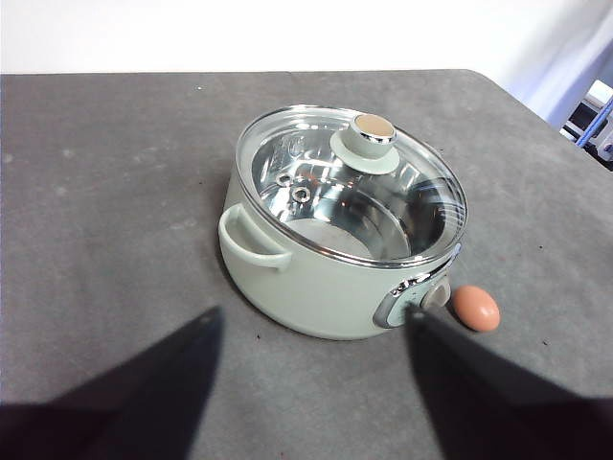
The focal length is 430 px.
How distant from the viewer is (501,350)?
0.50 metres

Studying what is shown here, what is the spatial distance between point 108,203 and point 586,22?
1.31 m

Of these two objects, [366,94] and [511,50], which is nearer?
[366,94]

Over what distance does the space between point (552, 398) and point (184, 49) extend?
0.77m

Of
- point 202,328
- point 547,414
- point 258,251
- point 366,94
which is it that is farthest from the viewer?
point 366,94

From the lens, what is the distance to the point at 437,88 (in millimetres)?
966

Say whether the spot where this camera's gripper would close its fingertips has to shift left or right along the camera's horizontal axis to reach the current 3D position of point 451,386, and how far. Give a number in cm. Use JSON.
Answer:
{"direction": "right", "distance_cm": 3.1}

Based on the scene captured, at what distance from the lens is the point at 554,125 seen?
155.1 centimetres

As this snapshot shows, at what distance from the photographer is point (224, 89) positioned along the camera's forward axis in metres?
0.74

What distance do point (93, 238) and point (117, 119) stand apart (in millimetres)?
227

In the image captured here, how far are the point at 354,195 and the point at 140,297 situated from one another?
10.30 inches

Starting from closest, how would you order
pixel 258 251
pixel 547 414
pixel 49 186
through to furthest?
pixel 547 414 < pixel 258 251 < pixel 49 186

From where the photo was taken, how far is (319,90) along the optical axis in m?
0.82

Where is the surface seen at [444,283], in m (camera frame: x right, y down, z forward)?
(0.125, 0.050, 0.415)

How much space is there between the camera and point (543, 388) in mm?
82

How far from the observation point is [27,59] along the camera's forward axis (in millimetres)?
627

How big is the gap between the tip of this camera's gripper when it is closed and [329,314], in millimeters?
268

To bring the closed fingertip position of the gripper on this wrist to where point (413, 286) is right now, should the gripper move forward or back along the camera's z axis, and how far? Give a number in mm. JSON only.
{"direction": "forward", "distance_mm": 248}

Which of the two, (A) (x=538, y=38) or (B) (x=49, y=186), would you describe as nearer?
(B) (x=49, y=186)

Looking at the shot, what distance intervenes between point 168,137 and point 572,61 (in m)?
1.25

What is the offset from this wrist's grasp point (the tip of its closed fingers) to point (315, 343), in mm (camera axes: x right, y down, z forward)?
(2, 88, 311)

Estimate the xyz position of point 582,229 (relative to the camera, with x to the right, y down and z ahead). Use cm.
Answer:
(44.0, -0.2, 71.5)

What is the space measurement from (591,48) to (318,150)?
123.5 centimetres

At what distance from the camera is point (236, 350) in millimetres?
417

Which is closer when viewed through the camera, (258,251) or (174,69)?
(258,251)

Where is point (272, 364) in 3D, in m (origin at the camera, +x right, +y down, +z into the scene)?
(-0.039, 0.128, 0.416)

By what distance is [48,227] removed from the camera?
46.0 centimetres
